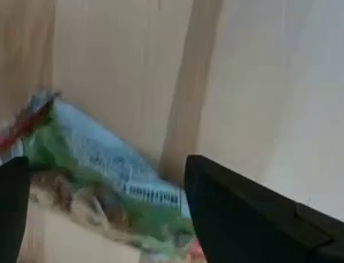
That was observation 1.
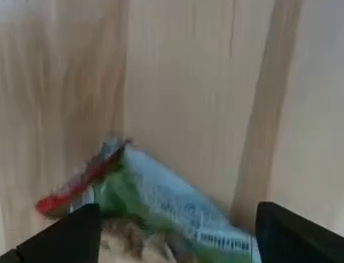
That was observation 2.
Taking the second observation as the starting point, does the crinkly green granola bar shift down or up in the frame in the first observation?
up

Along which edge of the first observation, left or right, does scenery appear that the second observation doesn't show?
right

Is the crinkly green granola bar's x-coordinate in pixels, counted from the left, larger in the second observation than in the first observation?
yes

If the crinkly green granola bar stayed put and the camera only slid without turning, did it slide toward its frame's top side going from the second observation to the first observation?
no

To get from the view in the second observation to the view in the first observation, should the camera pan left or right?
right

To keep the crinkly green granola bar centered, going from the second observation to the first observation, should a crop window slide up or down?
up

